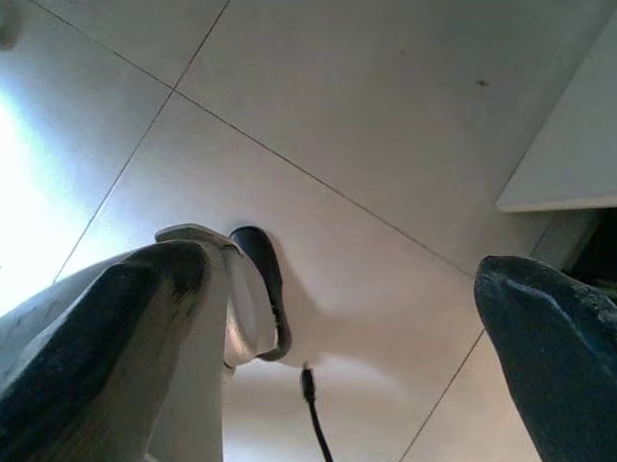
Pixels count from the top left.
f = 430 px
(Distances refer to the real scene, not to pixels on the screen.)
[request] How far is the spot at pixel (439, 392) away from the spot at pixel (411, 354)? Reply in plain English.
[reply] roughly 2.9 inches
[request] Is the spot at pixel (439, 392) less than 10 inches out from the lens? True or false?
[reply] false
[request] What's the camera depth reading for the spot at pixel (25, 70)? Reply in plain English.
[reply] The spot at pixel (25, 70) sits about 23.2 inches away.
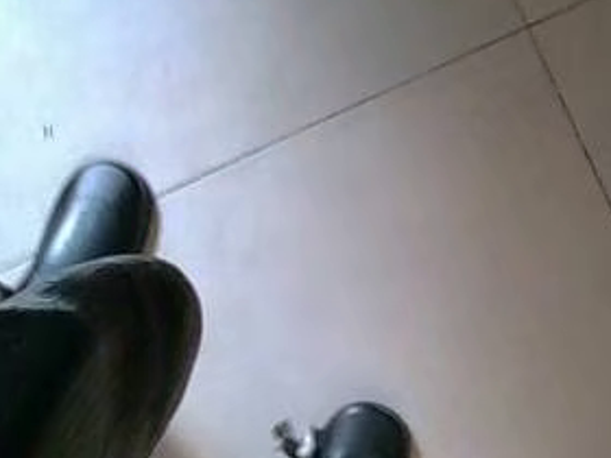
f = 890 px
[request] How far is the spot at pixel (219, 16) away from the spot at pixel (400, 173)? Reply in plain English.
[reply] roughly 6.7 inches
[request] Is the spot at pixel (29, 3) less than 11 inches out from the lens? True or false?
[reply] false
[request] What's the camera depth reading for the spot at pixel (177, 273)? Reply in plain English.
[reply] The spot at pixel (177, 273) sits about 4.1 inches away.
